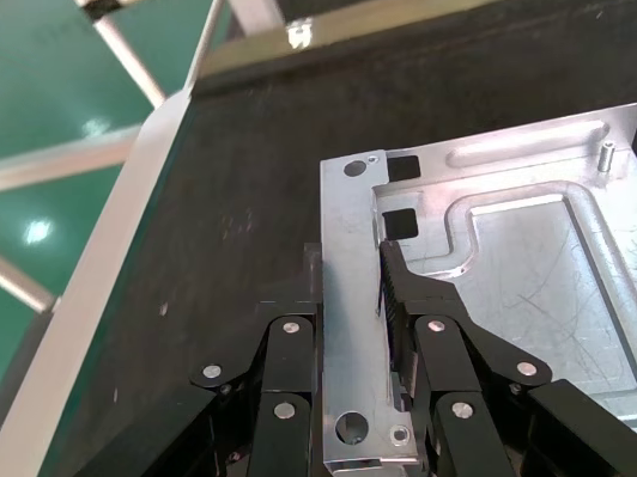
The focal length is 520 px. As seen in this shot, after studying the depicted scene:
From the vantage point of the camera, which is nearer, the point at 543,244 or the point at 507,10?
the point at 543,244

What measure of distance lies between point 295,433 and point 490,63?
0.278m

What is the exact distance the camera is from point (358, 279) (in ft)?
0.530

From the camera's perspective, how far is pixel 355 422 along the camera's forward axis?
0.433 feet

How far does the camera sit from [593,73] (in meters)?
0.272

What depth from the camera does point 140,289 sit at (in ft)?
0.975

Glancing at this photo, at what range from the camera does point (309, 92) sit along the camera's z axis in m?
0.352

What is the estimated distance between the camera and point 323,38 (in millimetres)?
379

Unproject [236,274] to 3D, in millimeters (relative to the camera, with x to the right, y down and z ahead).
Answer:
(-43, 19, 275)

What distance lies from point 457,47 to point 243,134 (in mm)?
147

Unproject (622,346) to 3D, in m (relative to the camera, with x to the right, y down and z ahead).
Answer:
(0.099, 0.035, 0.167)

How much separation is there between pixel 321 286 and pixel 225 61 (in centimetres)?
31.3

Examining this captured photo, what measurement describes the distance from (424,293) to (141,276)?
0.214 m

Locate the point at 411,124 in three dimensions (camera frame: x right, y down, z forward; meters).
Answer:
(0.053, -0.065, 0.299)

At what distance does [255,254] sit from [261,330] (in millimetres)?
158

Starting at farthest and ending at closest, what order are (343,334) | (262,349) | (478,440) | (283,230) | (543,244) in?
(283,230), (543,244), (343,334), (262,349), (478,440)

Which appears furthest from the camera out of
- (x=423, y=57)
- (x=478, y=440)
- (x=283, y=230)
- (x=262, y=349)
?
(x=423, y=57)

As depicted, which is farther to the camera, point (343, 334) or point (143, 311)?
point (143, 311)

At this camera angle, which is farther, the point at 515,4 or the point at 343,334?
the point at 515,4

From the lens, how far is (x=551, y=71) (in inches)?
11.20

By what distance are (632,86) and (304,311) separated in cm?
22.2

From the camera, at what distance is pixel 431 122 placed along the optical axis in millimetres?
294

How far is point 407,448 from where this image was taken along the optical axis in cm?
12.3
